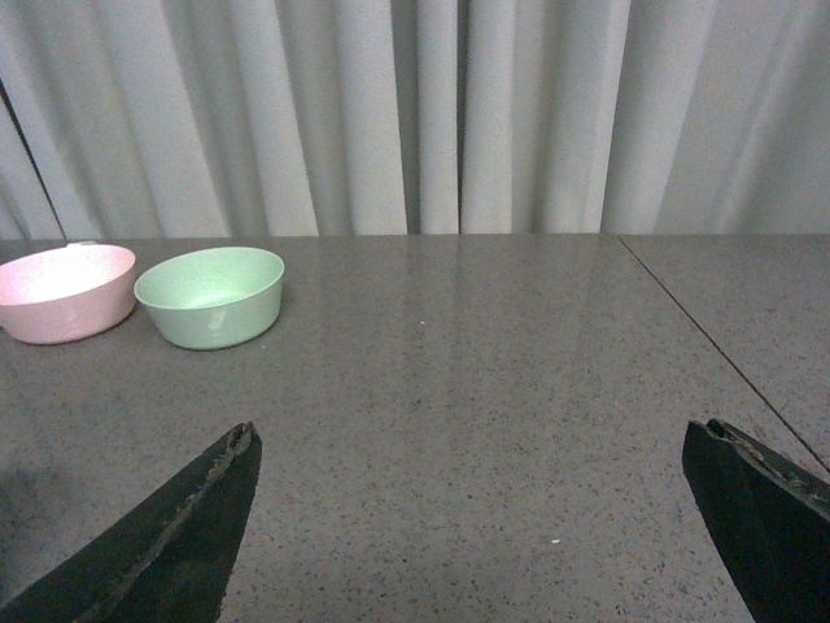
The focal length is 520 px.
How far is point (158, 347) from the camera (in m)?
0.420
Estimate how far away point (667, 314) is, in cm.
45.7
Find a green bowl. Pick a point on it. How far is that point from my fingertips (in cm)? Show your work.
Where the fingertips would meet: at (456, 433), depth ≈ 10.0 cm
Green bowl: at (237, 301), depth ≈ 39.1 cm
Ahead = object depth - fingertip depth = 39.1 - 10.0 = 29.1 cm
Right of the fingertips ≈ -14.3 cm
Down from the fingertips ≈ -3.5 cm
Straight-line distance = √(ahead² + right² + down²) = √(29.1² + (-14.3)² + (-3.5)²) = 32.6 cm
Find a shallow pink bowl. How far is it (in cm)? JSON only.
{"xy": [68, 305], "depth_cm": 40.4}
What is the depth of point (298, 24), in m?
0.547
